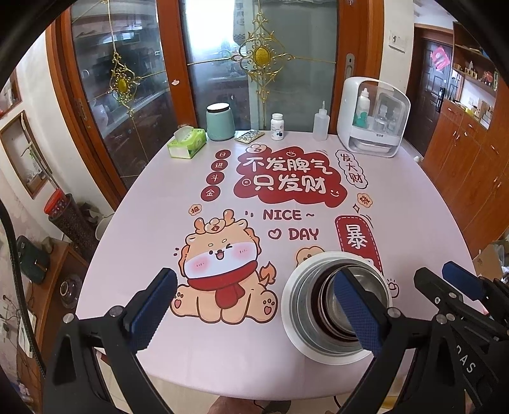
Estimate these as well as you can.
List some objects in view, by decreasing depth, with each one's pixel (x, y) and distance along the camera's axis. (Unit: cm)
1. teal canister: [220, 126], 69.3 cm
2. white pill bottle: [277, 121], 66.5 cm
3. green tissue pack: [187, 140], 64.8 cm
4. white storage box: [379, 132], 56.3 cm

